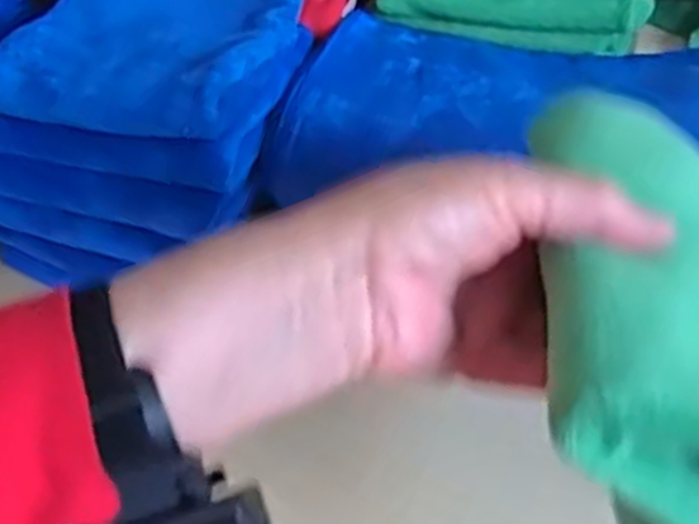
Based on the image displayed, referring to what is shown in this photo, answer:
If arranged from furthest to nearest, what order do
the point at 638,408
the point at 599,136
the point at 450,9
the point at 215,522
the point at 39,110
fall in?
the point at 450,9 > the point at 39,110 > the point at 599,136 > the point at 215,522 > the point at 638,408

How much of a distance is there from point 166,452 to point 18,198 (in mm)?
354

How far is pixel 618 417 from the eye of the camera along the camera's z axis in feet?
0.877

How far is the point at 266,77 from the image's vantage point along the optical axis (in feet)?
1.870

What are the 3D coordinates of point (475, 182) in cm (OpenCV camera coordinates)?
(3.7, -2.4, 30.1)

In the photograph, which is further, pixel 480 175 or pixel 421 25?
pixel 421 25

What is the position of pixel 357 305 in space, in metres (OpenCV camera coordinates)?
(0.002, 0.013, 0.296)

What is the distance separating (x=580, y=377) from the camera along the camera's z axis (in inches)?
10.80

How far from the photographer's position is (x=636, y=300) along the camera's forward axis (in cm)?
29.5

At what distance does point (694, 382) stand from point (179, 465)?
147mm

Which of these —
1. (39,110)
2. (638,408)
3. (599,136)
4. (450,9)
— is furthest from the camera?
(450,9)

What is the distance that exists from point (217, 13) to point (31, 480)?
387mm

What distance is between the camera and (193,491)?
0.299 metres

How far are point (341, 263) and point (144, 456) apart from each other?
0.270 feet

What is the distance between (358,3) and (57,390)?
46.0 cm

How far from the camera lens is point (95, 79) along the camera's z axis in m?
0.538

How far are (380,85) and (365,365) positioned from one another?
0.331 metres

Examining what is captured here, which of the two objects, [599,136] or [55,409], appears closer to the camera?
[55,409]

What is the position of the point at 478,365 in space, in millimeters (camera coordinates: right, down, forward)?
(43, 35, 341)

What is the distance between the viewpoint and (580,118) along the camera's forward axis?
1.222 ft

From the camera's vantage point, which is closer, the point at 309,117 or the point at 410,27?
the point at 309,117

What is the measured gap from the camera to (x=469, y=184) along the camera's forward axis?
30.0cm

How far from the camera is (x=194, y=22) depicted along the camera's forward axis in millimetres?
586
